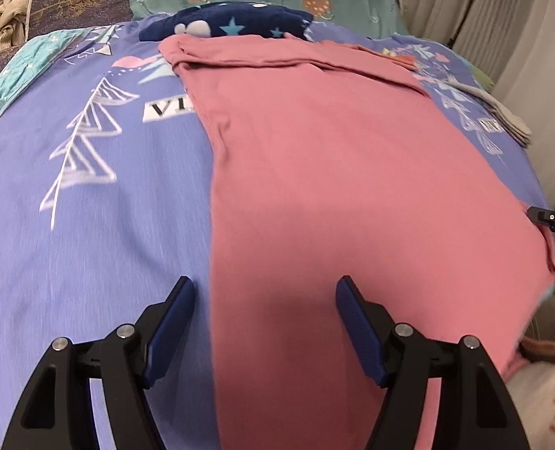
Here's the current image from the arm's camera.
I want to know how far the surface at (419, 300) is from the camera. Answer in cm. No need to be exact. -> 12cm.
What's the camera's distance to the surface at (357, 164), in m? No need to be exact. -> 0.18m.
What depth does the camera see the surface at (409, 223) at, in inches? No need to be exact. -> 6in.
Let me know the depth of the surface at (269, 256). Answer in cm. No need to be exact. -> 12cm.
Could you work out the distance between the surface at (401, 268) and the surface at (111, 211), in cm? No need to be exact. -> 18cm.
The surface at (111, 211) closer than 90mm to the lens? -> No.
